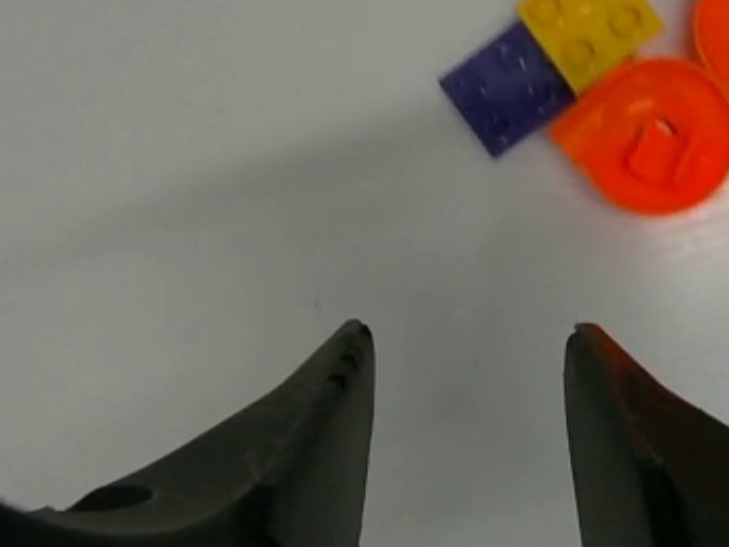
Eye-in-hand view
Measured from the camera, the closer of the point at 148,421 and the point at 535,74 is the point at 535,74.
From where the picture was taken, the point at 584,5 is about 22.4cm away.
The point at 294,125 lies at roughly 27.9cm from the camera.
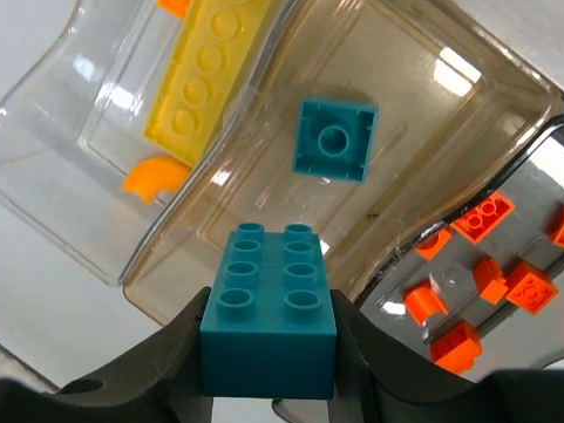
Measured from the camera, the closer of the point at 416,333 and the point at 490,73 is the point at 490,73.
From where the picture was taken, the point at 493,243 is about 21.4cm away.
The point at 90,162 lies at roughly 25.0cm from the camera.
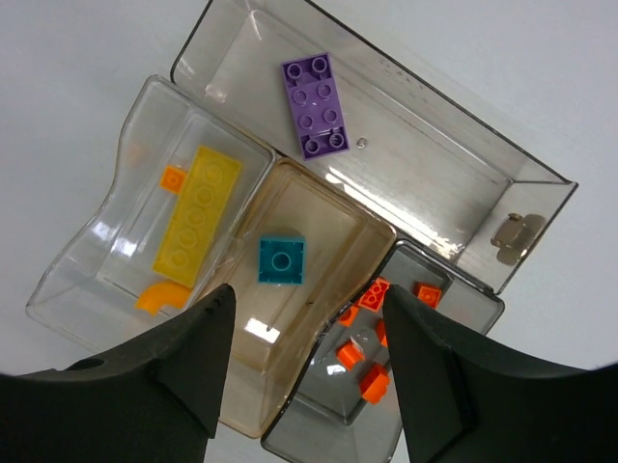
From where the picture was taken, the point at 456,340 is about 8.8cm away.
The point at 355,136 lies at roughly 26.9cm from the camera.
